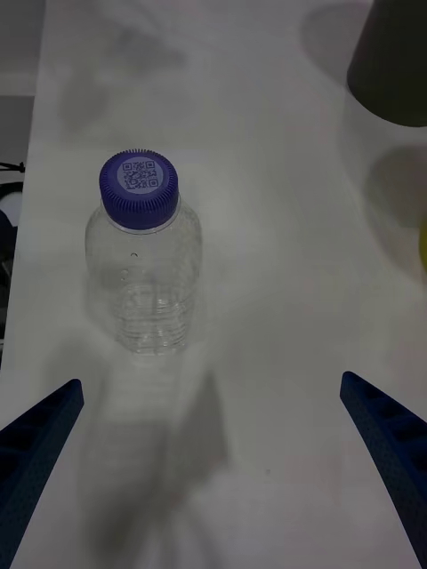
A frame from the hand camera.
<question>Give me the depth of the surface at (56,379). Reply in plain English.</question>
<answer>The surface at (56,379) sits about 29.3 cm away.</answer>
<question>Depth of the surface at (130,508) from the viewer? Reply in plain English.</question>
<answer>Looks like 26.5 cm.</answer>
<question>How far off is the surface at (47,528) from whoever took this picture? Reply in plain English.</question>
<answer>Its depth is about 25.3 cm.</answer>
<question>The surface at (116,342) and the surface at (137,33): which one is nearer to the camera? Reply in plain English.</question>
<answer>The surface at (116,342).</answer>
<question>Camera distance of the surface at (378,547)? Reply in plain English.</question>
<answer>It's about 27.5 cm away.</answer>
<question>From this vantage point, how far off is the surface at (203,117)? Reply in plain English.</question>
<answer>Depth: 43.7 cm.</answer>
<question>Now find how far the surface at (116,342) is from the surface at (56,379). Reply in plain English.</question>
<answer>Just about 5.7 cm.</answer>
